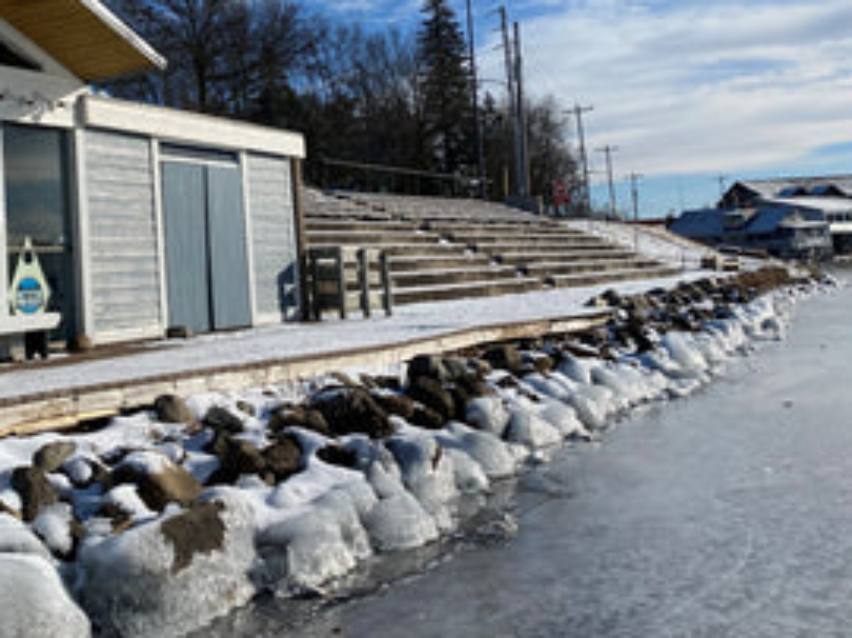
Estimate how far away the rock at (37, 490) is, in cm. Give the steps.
Edges: (17, 468), (35, 518)
Real size: about 25.8 cm
Apparent size = sqrt((35 - 17)^2 + (518 - 468)^2) = 53 px
Focal length: about 1080 px
Distance from the camera = focal length * real size / apparent size = 1080 * 25.8 / 53 = 525.7 cm
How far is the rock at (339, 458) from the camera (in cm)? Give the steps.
Edges: (315, 451), (358, 459)
Real size: about 25.4 cm
Apparent size = sqrt((358 - 315)^2 + (459 - 451)^2) = 44 px
Distance from the camera = focal length * real size / apparent size = 1080 * 25.4 / 44 = 623.5 cm
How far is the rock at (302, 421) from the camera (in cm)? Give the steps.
Edges: (268, 420), (327, 425)
Real size: about 37.4 cm
Apparent size = sqrt((327 - 268)^2 + (425 - 420)^2) = 59 px
Distance from the camera = focal length * real size / apparent size = 1080 * 37.4 / 59 = 684.6 cm
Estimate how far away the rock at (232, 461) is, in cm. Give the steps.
Edges: (211, 474), (262, 474)
Real size: about 28.2 cm
Apparent size = 262 - 211 = 51 px
Distance from the camera = focal length * real size / apparent size = 1080 * 28.2 / 51 = 597.2 cm
